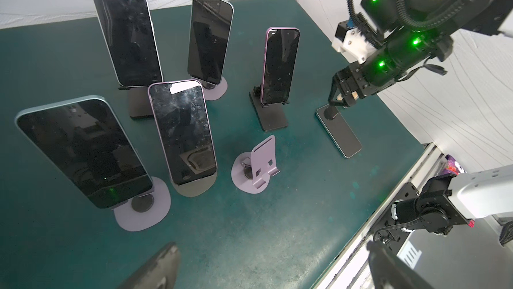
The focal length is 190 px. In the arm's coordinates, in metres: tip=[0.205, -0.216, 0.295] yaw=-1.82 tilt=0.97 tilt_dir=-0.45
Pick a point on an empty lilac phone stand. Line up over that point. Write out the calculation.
Empty lilac phone stand: pixel (258, 167)
Spot straight below the gripper: (224, 253)
Gap right in the picture ≈ 0.039 m
Gap up in the picture ≈ 0.126 m
Picture right, in the arm's axes = (cos(yaw), sin(yaw)) = (cos(-1.82), sin(-1.82)) = (-0.247, -0.969)
Picture up, in the arm's axes = (-sin(yaw), cos(yaw)) = (0.969, -0.247)
Move = gap right × picture right + gap up × picture up = 0.039 × (-0.247, -0.969) + 0.126 × (0.969, -0.247) = (0.112, -0.069) m
Target = tip + move = (0.205, -0.216) + (0.112, -0.069) = (0.317, -0.285) m
Distance to move = √(0.112² + (-0.069)²) = 0.132 m
Lined up before moving (within 0.02 m)? 0.132 ≥ 0.02, so no
